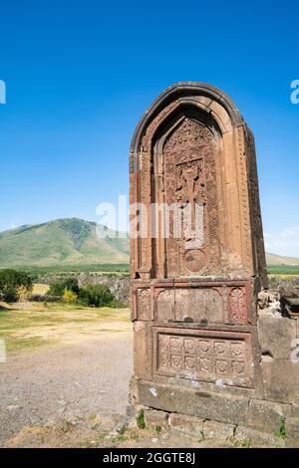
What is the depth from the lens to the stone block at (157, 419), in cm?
484.0
